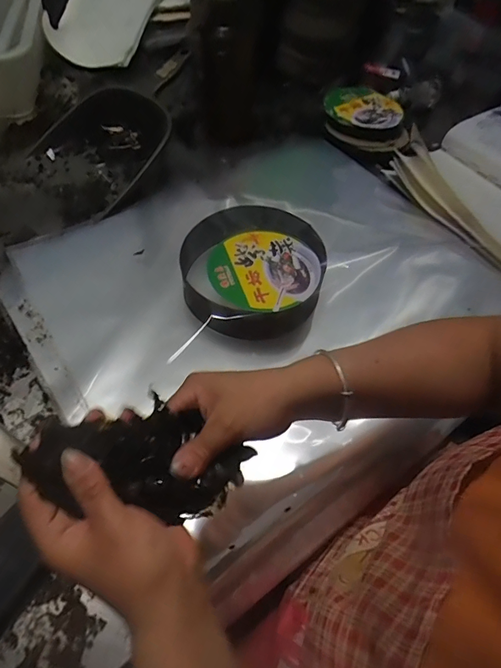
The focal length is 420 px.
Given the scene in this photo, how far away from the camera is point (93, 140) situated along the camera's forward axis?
74.8 centimetres

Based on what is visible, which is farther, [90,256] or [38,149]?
[38,149]

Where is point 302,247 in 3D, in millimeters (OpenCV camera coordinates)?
(68, -113, 545)

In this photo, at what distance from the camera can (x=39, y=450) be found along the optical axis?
253mm

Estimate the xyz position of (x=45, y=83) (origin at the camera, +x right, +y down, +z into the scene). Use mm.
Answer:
(-422, -516, 862)

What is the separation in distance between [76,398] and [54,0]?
136.5 cm

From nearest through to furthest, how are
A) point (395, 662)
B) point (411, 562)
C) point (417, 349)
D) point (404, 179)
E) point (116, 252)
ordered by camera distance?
point (395, 662), point (411, 562), point (417, 349), point (116, 252), point (404, 179)

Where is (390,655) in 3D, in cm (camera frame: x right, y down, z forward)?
(6.6, 15.1, 19.7)

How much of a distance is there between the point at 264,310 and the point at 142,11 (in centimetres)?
91.5

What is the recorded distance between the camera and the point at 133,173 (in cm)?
70.0

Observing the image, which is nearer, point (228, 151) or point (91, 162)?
point (91, 162)

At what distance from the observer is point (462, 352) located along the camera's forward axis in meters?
0.355

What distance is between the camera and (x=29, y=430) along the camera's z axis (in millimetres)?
461

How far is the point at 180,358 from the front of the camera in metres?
0.509

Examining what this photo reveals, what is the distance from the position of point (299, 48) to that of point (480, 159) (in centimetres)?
44.6

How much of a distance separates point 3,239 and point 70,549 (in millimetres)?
531

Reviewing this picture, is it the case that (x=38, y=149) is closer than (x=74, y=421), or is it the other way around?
(x=74, y=421)

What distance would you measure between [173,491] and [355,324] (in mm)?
501

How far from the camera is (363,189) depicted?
2.392 feet

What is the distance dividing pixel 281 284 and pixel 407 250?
0.233 metres

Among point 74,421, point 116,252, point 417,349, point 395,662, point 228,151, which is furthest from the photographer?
point 228,151

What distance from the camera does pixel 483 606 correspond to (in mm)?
196

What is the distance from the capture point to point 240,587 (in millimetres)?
425
